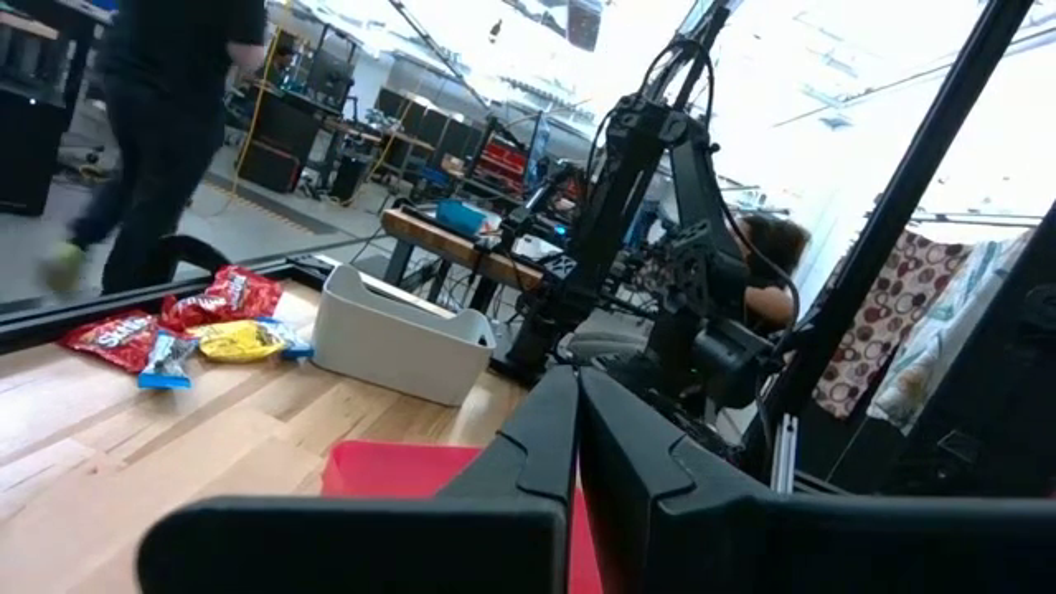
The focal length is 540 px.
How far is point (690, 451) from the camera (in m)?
0.070
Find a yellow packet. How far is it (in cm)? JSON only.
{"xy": [240, 340], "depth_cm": 51.2}
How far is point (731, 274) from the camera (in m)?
0.559
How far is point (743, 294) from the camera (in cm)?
57.6
